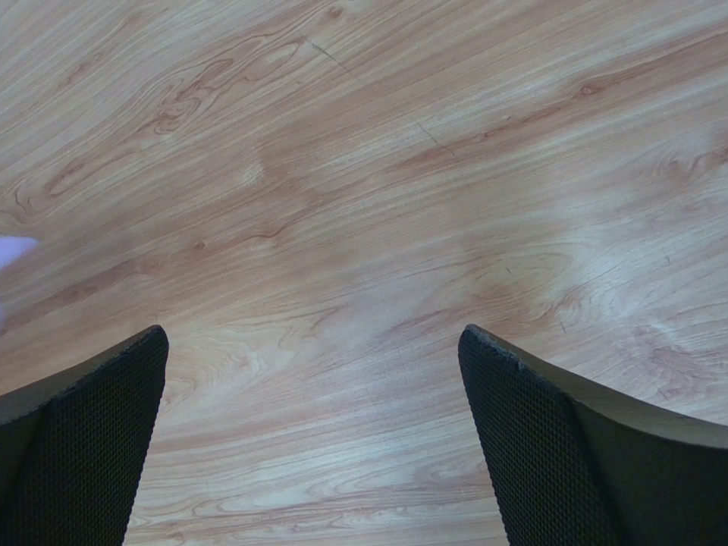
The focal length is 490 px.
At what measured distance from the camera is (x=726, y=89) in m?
0.25

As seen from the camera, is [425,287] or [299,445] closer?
[425,287]

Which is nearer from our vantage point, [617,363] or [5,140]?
[617,363]

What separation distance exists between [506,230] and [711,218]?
0.09 metres

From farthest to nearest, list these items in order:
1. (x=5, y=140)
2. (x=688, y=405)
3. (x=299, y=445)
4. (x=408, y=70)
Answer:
(x=5, y=140) > (x=299, y=445) > (x=408, y=70) > (x=688, y=405)

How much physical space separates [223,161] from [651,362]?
0.939 ft

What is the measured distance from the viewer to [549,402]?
98 mm

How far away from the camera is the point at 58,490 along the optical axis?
0.08 m

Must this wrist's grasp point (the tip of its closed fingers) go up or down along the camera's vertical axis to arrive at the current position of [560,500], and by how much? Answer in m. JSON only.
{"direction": "down", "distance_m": 0.026}

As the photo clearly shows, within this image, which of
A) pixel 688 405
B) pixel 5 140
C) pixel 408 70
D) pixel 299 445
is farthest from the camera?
pixel 5 140

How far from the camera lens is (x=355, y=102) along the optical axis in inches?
12.11

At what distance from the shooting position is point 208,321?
0.35 metres

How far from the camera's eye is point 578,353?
27.1 cm

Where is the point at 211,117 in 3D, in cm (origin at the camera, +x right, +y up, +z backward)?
(-11.0, 11.2, -34.2)

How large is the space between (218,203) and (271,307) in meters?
0.09

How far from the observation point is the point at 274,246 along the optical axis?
328mm

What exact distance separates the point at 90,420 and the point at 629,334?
0.25 metres

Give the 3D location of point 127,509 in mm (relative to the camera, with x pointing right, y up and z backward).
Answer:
(-58, -58, -114)

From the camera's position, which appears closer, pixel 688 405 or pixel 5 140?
pixel 688 405

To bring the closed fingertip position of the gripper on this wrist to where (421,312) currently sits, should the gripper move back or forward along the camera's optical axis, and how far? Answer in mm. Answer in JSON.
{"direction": "forward", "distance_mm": 148}

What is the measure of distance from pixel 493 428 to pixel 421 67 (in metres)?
0.23

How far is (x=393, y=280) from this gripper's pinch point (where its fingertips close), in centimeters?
15.7

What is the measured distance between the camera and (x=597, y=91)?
0.27m

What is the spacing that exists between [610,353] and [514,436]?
0.18 meters

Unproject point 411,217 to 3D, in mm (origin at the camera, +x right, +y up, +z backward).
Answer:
(28, 33, -298)

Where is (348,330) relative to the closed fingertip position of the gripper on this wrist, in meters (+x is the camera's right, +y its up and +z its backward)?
(0.005, -0.020, -0.163)

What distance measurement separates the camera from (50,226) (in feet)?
1.30
